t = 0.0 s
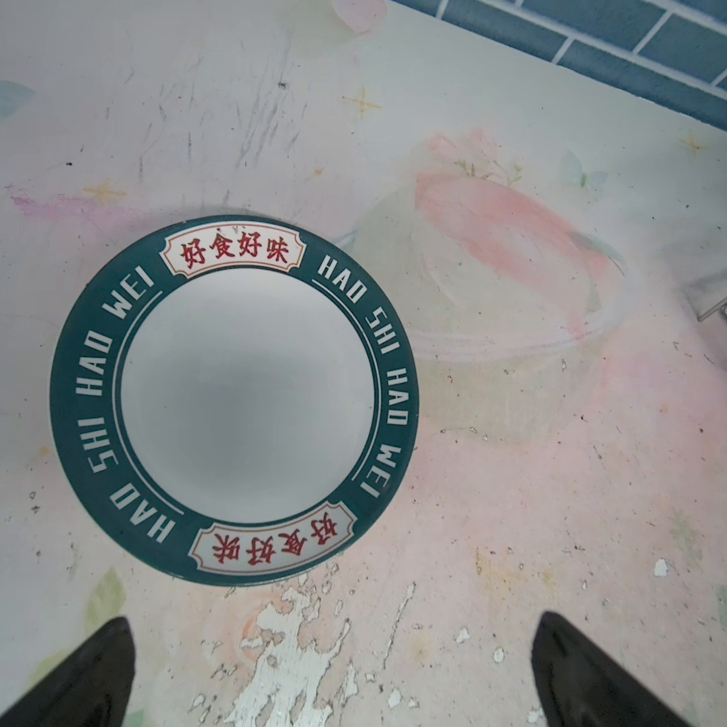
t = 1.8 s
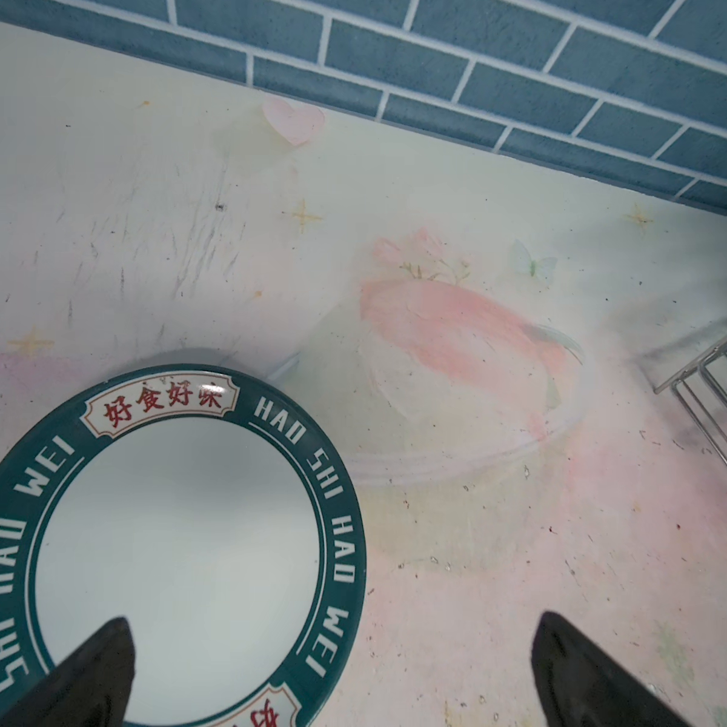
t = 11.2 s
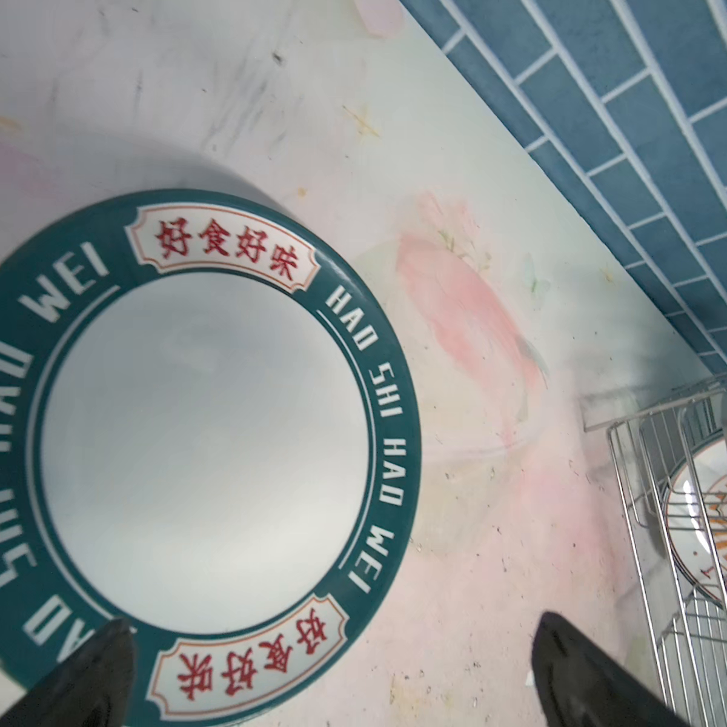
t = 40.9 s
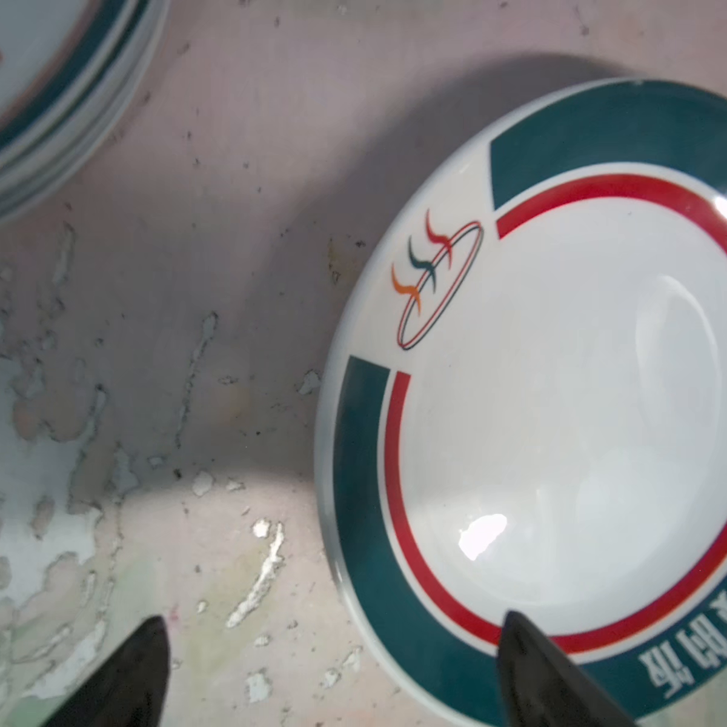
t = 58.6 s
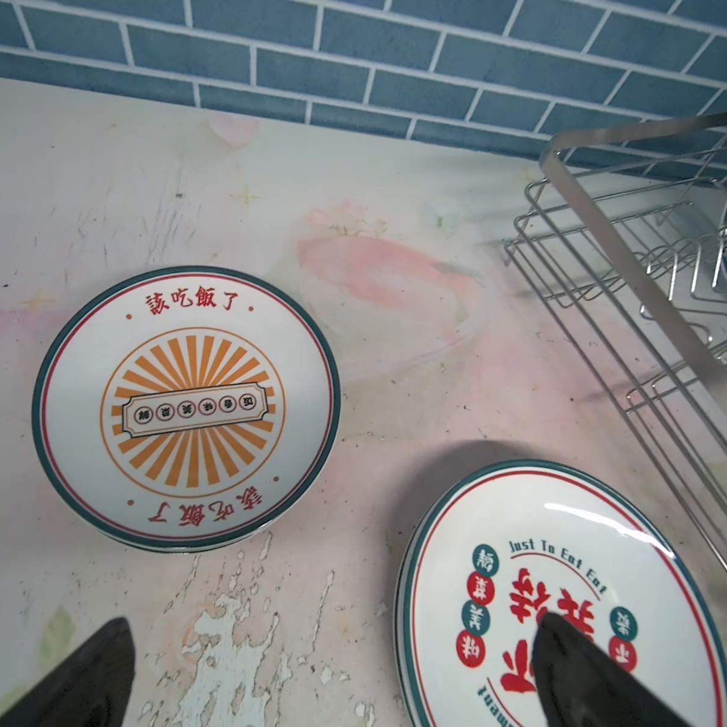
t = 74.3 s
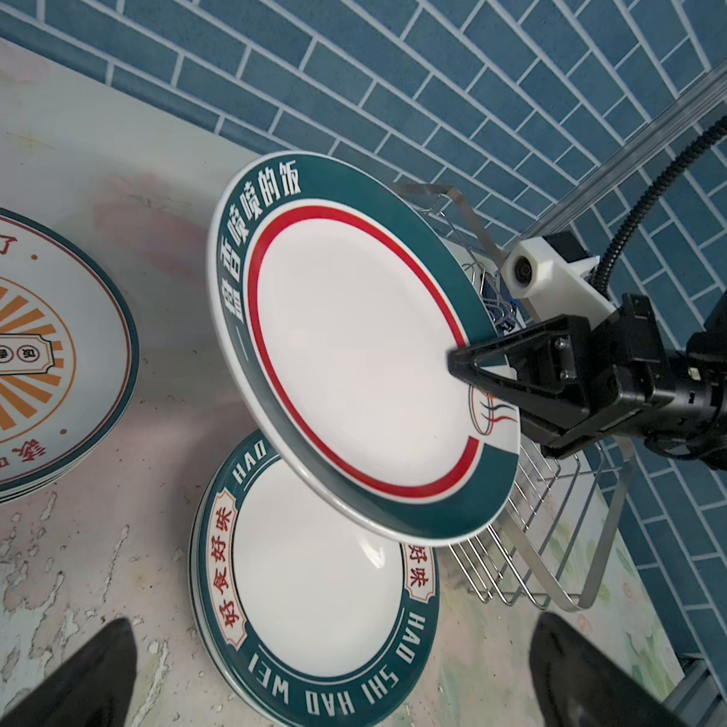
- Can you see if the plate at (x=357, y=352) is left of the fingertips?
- no
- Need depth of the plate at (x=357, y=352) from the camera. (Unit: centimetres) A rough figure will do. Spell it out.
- twenty-one centimetres
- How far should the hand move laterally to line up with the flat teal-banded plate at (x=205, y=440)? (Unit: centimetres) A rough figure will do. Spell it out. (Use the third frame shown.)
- left by five centimetres
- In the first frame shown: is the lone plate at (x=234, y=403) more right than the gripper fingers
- no
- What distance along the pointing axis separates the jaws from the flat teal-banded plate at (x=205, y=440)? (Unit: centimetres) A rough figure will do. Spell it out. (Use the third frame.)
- nine centimetres
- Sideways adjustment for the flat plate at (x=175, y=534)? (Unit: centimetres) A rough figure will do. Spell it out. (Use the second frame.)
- left by eight centimetres
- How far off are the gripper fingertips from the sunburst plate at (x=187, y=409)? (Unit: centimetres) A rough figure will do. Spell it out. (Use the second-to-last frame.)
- twenty centimetres
